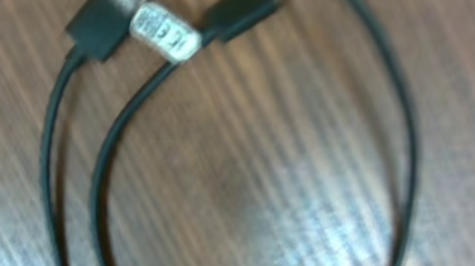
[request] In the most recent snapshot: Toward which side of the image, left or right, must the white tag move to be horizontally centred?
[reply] right
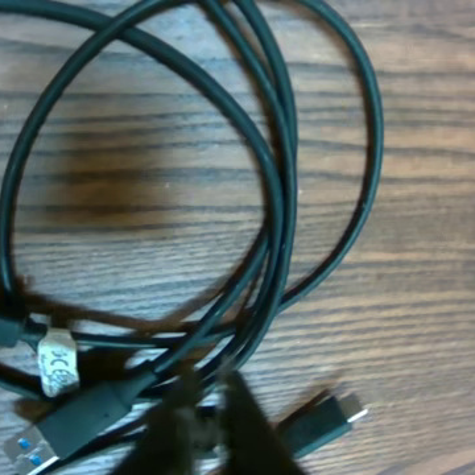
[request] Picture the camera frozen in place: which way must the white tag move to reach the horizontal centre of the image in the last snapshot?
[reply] right
